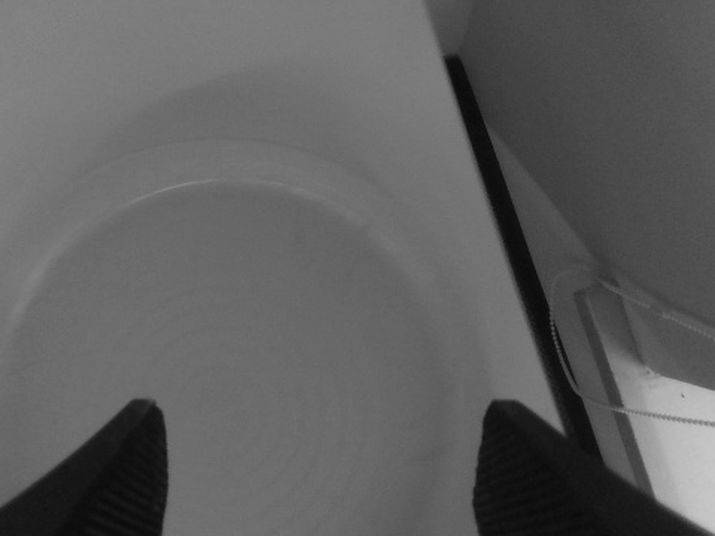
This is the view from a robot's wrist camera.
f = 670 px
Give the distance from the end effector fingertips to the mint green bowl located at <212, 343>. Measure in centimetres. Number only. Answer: 12.2
